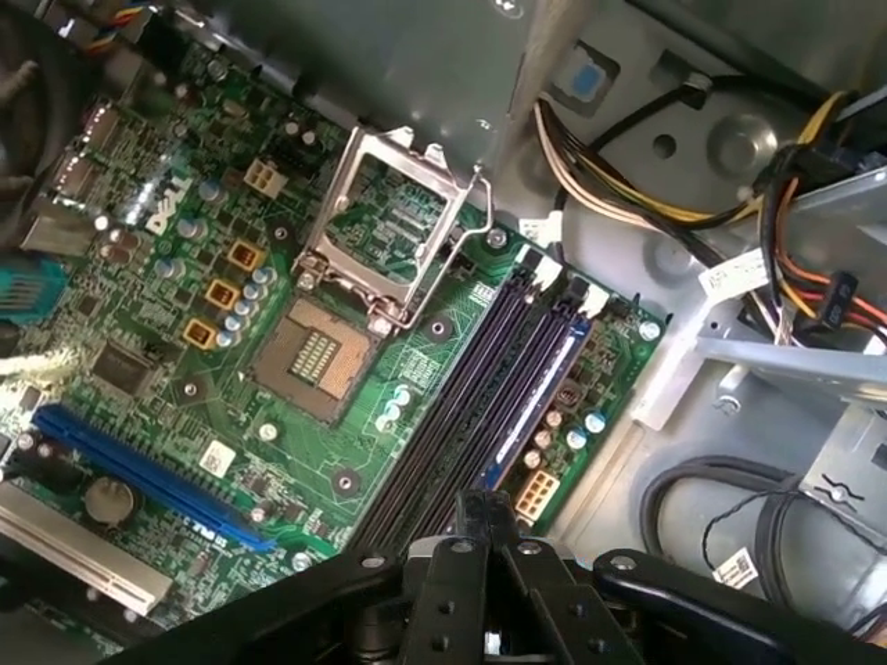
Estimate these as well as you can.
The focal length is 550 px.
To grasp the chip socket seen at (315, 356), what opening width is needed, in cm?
Roughly 4.1 cm.

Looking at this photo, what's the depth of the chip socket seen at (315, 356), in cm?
It's 22.5 cm away.

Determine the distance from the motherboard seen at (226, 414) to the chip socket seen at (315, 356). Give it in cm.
It's about 4.5 cm.

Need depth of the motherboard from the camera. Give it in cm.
It's 22.7 cm away.

